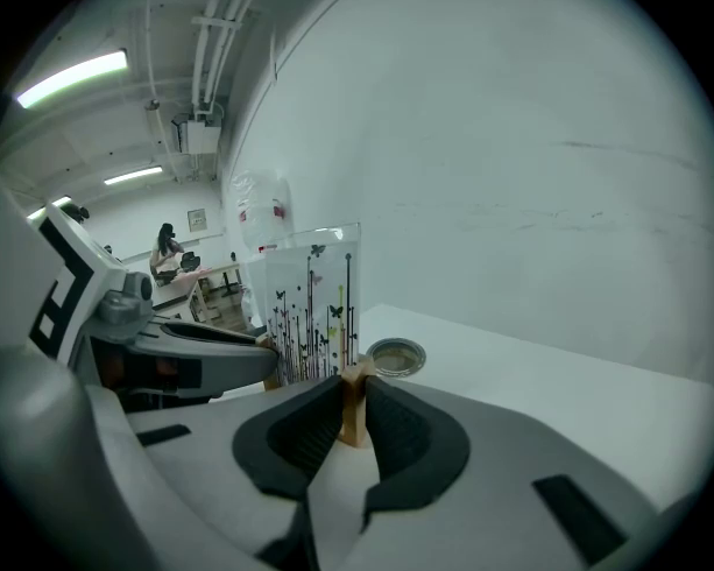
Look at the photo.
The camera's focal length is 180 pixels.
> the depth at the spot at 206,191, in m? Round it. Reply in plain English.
It's about 3.4 m away.
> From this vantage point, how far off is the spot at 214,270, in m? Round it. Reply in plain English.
Maybe 1.9 m.
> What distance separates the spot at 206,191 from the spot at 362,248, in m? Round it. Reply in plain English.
Approximately 5.4 m.
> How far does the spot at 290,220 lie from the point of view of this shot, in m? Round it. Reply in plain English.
1.0 m.
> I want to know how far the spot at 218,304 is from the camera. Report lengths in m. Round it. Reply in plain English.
Roughly 2.9 m from the viewpoint.
